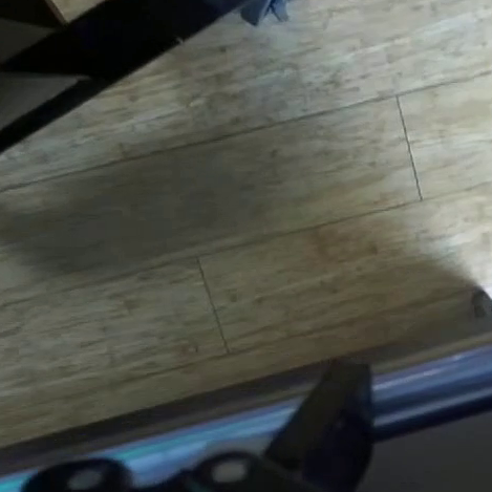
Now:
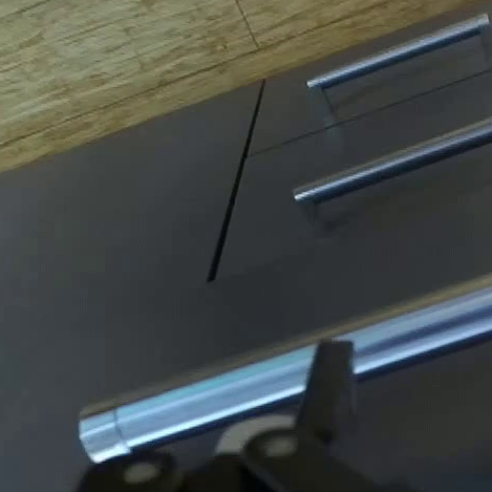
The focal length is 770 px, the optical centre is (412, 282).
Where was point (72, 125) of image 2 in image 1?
[30, 412]
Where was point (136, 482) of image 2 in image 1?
on the gripper
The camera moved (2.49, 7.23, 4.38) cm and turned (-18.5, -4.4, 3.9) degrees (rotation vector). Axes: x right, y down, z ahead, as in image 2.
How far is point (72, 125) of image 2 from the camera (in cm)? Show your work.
Same point in image 1: (30, 412)
Lens distortion: small
With the camera's turn undone = (30, 412) rotated by (18.5, 4.4, -3.9) degrees = (105, 184)
Parallax in y = 184 - 125 = 59 px
Pixels from centre = 184 - 282 = -98 px
Depth = (focal length · move down - pixels from centre · move ahead) / parallax = (770 · 7.23 - (-98) · 4.38) / 59 = (5567.1 - (-429.24)) / 59 = 5996.34 / 59 = 101.6 cm
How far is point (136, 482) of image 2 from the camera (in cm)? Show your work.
Same point in image 1: it moves with the camera, so can't triangulate
Depth by eye ≈ 10.4 cm
